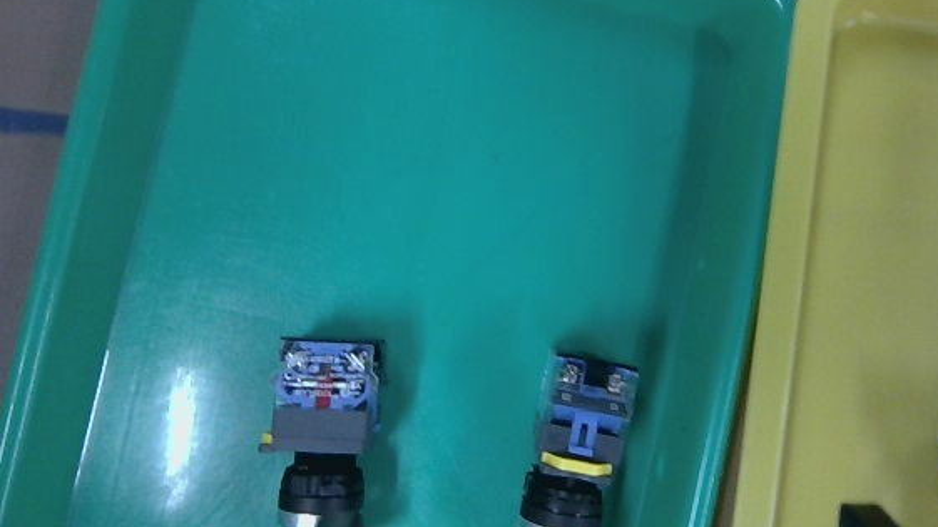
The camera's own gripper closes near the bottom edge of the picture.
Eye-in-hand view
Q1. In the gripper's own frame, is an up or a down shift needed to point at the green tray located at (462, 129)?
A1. up

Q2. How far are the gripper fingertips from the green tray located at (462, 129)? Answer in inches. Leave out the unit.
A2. 7.1

